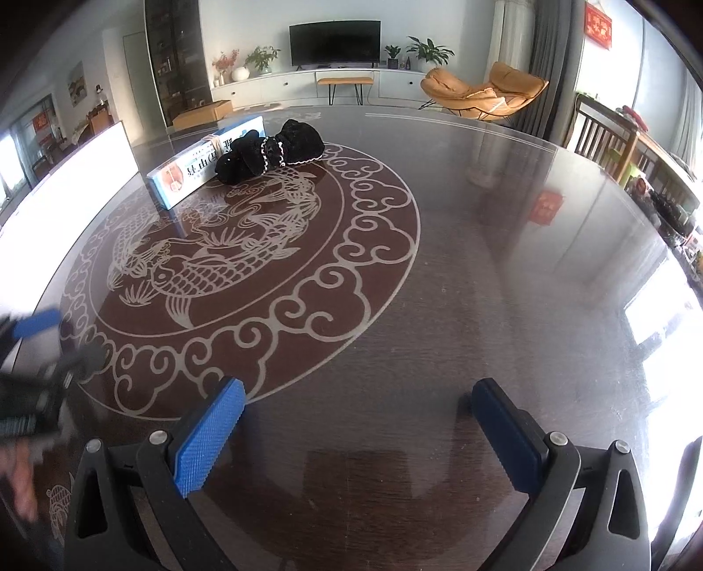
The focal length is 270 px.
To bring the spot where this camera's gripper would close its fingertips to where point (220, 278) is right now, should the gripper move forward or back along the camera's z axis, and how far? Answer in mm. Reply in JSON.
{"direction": "forward", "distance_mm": 29}

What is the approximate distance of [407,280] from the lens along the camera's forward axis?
0.157 metres

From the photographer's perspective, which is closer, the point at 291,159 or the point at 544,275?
the point at 544,275

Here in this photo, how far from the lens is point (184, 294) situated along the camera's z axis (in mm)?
151

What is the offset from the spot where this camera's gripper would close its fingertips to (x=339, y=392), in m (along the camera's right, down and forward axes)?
(-0.008, 0.005, -0.011)

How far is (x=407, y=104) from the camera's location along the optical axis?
2119mm

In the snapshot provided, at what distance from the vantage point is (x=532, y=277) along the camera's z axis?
0.159 metres

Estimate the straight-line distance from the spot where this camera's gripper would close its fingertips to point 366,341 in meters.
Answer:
0.017

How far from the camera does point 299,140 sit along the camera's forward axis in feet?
0.723

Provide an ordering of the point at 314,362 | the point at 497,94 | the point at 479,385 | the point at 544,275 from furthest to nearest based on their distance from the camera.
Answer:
the point at 497,94
the point at 544,275
the point at 314,362
the point at 479,385

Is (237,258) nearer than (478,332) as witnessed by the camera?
No

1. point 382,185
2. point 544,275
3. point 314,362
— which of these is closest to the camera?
point 314,362

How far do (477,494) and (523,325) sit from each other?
98mm

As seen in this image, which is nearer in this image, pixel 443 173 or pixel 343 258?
pixel 343 258

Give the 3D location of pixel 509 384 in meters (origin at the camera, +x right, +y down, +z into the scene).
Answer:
(0.078, 0.042, 0.117)

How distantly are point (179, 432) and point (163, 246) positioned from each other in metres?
0.179

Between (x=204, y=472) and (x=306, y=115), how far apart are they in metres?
0.488

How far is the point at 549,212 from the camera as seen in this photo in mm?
212

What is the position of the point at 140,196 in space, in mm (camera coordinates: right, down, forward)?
(-278, -134, 245)

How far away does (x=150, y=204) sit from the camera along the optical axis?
0.229 meters

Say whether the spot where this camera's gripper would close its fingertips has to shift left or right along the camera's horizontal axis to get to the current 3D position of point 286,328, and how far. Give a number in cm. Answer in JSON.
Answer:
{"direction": "left", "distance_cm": 3.8}

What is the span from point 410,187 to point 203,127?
490mm

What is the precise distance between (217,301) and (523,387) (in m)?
0.180

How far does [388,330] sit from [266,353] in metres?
0.063

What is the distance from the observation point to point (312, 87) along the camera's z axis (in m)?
2.064

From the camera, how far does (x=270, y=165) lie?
0.734 ft

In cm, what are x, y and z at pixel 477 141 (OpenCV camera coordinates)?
(17.8, -23.4, 31.5)
